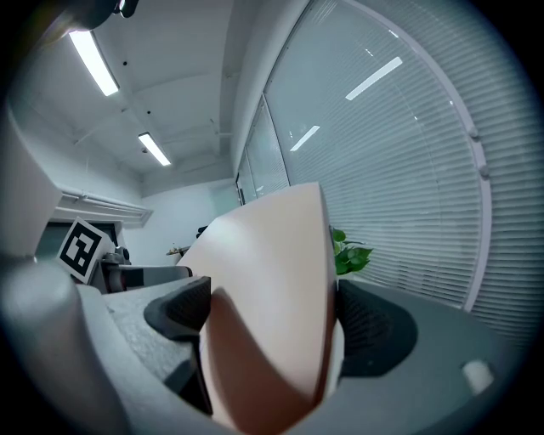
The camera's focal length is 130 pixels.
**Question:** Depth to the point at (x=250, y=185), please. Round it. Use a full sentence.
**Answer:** Looking through the camera, the point at (x=250, y=185) is about 2.4m away.

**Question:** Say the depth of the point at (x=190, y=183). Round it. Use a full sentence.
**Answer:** The range from the camera to the point at (x=190, y=183) is 3.6m.

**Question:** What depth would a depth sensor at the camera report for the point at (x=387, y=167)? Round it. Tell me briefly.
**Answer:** From the lens, the point at (x=387, y=167) is about 0.4m away.

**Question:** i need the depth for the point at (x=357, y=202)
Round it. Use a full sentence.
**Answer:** The picture puts the point at (x=357, y=202) at a depth of 0.6m.

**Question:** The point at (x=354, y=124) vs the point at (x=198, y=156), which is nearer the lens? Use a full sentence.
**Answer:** Between the point at (x=354, y=124) and the point at (x=198, y=156), the lens is nearest to the point at (x=354, y=124).

